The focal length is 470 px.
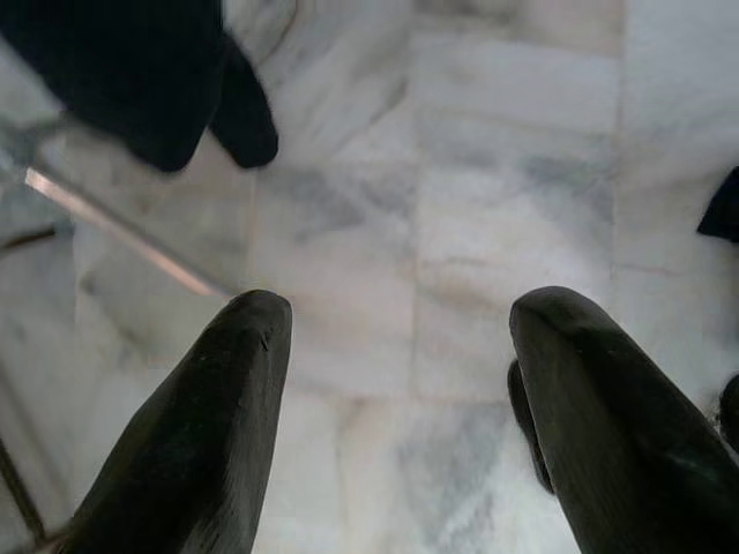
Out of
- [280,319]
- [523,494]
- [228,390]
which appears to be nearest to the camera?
[228,390]

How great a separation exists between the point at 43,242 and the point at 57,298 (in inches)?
4.13

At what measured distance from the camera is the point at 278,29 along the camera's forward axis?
79.0 cm

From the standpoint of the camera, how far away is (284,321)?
0.317 ft

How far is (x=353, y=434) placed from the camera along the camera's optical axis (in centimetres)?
70.1

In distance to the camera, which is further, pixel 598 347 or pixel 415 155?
pixel 415 155

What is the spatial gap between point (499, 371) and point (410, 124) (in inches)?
15.44

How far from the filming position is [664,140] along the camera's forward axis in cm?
66.5

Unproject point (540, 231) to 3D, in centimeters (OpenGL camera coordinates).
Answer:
(24.6, 6.2, -67.9)

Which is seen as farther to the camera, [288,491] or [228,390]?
[288,491]

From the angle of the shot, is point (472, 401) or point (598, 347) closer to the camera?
point (598, 347)

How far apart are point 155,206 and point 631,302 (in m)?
0.768

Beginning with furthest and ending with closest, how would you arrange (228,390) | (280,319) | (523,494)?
(523,494) > (280,319) > (228,390)

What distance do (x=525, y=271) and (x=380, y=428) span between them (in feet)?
1.023

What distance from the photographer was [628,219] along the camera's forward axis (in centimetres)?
66.3

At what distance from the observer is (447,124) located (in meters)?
0.715

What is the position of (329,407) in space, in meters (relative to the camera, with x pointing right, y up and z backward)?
(-0.062, -0.202, -0.711)

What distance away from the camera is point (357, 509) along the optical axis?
692mm

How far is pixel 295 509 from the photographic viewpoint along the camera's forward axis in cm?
71.0

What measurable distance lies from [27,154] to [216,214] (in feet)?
0.961

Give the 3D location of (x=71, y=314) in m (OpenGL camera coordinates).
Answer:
(-0.530, -0.072, -0.833)

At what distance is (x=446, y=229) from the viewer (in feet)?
2.302

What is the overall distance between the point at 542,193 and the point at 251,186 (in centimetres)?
45.2
